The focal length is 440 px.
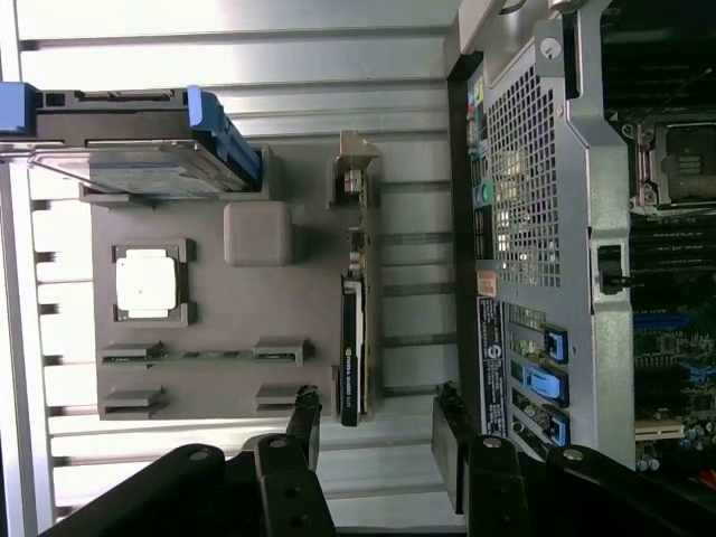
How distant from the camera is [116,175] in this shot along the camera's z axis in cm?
23.9

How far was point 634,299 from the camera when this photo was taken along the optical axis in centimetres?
33.0

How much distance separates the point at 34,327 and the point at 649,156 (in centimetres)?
48.4

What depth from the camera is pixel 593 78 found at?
189 mm

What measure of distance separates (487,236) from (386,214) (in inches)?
3.18

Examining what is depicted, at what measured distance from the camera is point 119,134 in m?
0.182

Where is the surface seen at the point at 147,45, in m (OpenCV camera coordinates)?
(-0.161, -0.175, 0.334)

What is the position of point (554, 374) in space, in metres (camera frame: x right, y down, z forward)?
(0.094, 0.048, 0.208)

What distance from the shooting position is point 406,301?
34.5cm

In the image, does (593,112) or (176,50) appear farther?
(176,50)

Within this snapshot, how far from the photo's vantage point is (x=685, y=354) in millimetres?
333

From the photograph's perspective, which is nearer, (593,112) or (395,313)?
(593,112)

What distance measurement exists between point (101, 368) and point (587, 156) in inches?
13.64

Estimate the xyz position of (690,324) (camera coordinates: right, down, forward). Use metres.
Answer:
(0.255, 0.039, 0.332)

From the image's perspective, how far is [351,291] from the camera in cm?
26.4

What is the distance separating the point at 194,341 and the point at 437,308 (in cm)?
18.9

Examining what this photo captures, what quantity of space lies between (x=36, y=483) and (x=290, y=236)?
322 millimetres

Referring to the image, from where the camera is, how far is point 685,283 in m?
0.331

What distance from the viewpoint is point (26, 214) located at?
33.3 centimetres

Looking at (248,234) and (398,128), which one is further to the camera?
(398,128)

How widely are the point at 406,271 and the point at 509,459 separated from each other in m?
0.253
